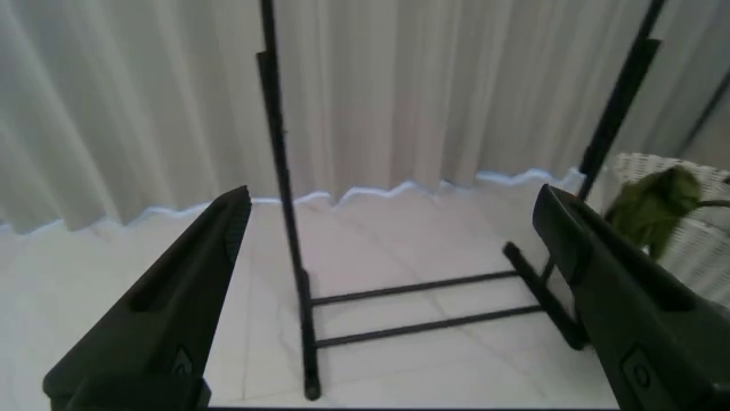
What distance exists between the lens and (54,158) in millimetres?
1207

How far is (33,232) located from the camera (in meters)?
1.319

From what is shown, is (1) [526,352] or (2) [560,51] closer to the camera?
(1) [526,352]

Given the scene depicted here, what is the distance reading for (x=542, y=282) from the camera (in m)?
1.105

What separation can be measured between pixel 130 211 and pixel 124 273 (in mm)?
283

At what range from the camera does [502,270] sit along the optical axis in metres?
1.224

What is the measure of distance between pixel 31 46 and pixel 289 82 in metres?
0.705

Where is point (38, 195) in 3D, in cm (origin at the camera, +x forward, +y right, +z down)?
(126.6, -113.4, -3.3)

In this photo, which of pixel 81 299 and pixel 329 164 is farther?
pixel 329 164

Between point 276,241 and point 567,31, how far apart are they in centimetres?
127.3

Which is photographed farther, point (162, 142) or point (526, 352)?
point (162, 142)

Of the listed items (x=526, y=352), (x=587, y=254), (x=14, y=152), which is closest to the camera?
(x=587, y=254)

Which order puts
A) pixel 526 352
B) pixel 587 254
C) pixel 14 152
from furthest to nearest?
pixel 14 152 > pixel 526 352 > pixel 587 254

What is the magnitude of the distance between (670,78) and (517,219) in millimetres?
859

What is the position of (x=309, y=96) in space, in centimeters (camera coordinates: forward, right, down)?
(129.0, -19.1, -38.1)

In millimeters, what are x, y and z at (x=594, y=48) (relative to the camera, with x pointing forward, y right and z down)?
(1328, 833, -568)

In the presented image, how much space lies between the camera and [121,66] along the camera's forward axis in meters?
1.108

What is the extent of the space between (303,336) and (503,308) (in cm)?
59.1

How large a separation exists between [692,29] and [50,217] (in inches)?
97.30

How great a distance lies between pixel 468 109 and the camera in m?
1.406

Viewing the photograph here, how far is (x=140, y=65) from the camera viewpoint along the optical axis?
112.2 cm

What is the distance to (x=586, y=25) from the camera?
4.256ft

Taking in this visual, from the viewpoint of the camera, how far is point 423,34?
124.0 centimetres
